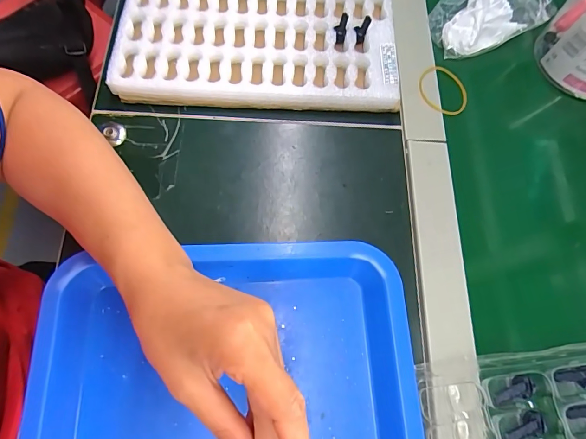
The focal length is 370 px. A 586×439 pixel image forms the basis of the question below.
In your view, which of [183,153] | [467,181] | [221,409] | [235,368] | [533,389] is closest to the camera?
[235,368]

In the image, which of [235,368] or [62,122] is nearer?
[235,368]

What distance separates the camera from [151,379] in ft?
0.914

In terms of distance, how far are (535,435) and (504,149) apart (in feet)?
2.070

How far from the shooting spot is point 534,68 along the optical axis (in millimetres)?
434

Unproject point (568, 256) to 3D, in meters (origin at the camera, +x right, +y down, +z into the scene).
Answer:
(0.479, 0.064, 0.674)

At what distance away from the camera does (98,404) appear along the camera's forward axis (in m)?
0.267

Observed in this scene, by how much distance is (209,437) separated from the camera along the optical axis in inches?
10.58

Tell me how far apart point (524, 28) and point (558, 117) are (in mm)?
125

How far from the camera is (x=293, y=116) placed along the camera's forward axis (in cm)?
36.5

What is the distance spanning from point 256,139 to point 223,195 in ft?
0.217

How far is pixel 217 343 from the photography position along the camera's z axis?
7.15 inches

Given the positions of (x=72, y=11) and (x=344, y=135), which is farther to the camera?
(x=72, y=11)

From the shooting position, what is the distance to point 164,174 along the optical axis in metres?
0.335

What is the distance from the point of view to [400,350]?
280 millimetres

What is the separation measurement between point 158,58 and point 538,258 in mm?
751

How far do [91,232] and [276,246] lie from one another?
0.426 ft

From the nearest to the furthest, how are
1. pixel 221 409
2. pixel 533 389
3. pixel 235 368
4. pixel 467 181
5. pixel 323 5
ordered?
pixel 235 368 → pixel 221 409 → pixel 533 389 → pixel 323 5 → pixel 467 181

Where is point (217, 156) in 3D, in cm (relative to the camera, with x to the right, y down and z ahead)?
(-7.1, -5.9, 34.6)

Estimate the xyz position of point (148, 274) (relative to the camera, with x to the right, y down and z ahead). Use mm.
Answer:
(-86, 32, 217)

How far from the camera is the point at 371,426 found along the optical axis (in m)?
0.279

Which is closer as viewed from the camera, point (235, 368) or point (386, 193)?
point (235, 368)

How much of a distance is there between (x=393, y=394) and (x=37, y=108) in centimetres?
34.2
